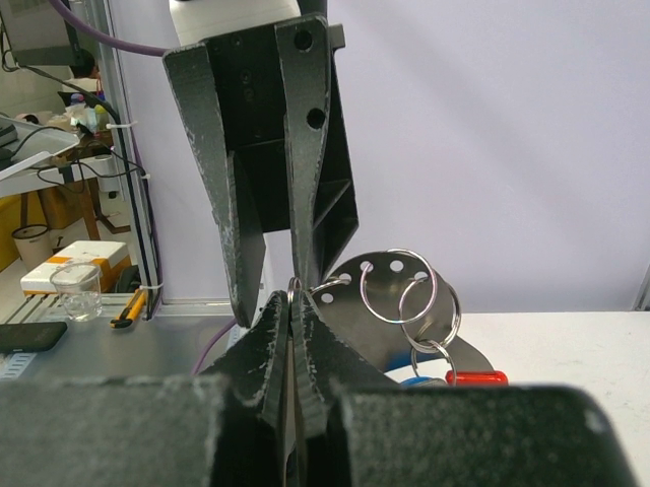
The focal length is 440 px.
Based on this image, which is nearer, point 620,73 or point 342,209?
point 342,209

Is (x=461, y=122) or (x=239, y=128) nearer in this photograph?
(x=239, y=128)

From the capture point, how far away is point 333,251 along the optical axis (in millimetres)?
210

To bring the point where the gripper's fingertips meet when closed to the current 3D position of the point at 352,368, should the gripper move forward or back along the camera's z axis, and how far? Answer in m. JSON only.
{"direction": "back", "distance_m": 0.066}

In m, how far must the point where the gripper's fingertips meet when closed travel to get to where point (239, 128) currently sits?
0.098

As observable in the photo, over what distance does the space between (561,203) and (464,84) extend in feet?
0.968

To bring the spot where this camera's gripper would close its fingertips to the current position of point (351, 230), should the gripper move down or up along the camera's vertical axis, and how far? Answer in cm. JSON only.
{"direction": "up", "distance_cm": 2.5}

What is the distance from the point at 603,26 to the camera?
27.81 inches

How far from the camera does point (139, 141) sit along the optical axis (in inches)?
29.01

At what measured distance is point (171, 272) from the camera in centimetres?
85.4

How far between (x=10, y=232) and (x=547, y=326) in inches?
112.99

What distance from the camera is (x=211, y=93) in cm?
18.7

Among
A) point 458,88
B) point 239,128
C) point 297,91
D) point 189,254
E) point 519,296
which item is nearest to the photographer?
point 297,91

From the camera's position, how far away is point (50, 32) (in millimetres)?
577

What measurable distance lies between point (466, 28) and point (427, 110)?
13.1 cm

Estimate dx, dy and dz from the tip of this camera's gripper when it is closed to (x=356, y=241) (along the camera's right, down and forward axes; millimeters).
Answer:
(71, -22, 696)

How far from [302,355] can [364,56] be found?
0.698m

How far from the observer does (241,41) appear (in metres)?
0.191

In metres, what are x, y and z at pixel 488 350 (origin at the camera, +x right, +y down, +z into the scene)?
(0.279, 0.185, 0.771)

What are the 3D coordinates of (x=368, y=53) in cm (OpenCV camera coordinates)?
(6.7, -30.3, 70.4)

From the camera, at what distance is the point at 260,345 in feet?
0.310

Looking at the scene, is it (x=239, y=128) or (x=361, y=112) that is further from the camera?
(x=361, y=112)

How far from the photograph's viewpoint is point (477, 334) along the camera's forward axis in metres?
0.810

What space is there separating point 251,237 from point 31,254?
2858 millimetres

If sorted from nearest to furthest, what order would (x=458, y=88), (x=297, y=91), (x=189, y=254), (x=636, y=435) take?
1. (x=297, y=91)
2. (x=636, y=435)
3. (x=458, y=88)
4. (x=189, y=254)

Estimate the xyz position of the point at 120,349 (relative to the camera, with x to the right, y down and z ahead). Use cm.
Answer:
(-36.3, 18.8, 74.9)

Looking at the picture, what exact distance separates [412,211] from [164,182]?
0.457 metres
